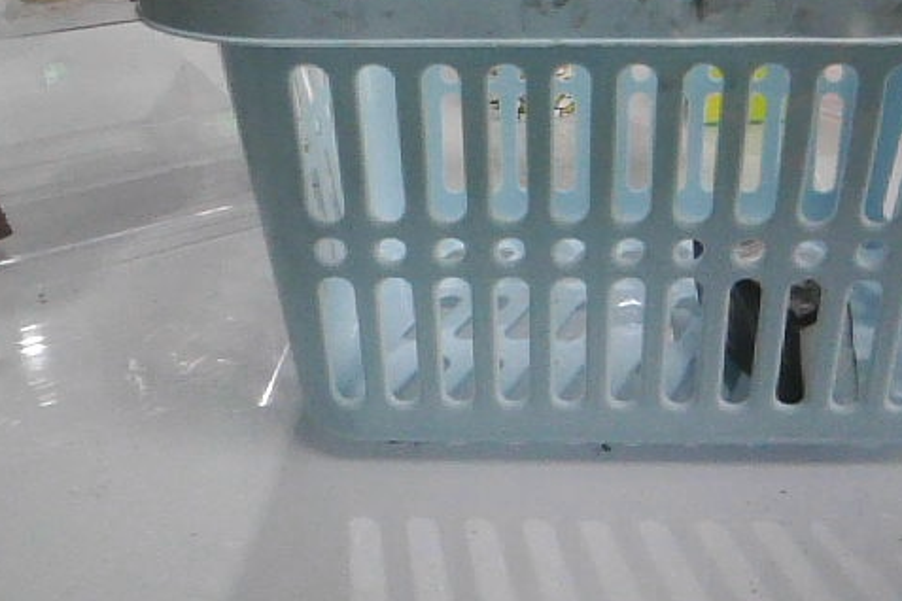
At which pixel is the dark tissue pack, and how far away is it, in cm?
(789, 388), 32.6 cm
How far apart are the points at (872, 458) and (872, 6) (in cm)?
18.1
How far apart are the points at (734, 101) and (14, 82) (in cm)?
67.6
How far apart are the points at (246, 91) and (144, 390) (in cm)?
16.8
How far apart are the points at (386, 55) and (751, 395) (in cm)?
17.0
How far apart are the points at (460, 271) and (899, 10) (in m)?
0.152
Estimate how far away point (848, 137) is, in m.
0.275
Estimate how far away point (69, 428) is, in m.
0.357
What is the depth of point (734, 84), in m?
0.268
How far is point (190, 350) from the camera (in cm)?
40.4
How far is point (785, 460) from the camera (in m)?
0.340
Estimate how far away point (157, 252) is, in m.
0.485
